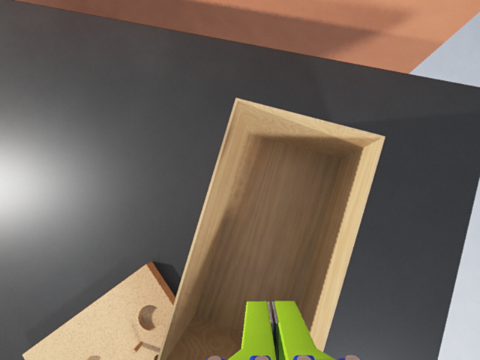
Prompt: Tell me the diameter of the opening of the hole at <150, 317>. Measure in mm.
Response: 27 millimetres.

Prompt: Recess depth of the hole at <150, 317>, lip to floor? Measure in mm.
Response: 7 millimetres.

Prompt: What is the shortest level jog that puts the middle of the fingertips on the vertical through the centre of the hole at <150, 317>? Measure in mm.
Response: 144 millimetres.

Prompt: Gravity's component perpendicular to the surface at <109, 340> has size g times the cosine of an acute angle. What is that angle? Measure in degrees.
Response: 0 degrees.

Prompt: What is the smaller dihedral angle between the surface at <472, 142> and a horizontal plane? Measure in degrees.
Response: 0 degrees.

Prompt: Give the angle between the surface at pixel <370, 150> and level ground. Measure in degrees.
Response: 90 degrees.

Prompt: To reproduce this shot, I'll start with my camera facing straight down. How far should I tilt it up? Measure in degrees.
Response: 7 degrees.

